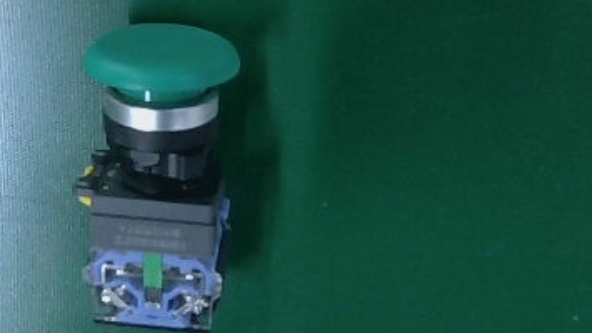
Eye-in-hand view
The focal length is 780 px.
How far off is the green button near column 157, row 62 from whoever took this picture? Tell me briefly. The depth is 18.6 cm.
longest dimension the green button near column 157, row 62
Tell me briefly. It comes to about 3.9 cm.
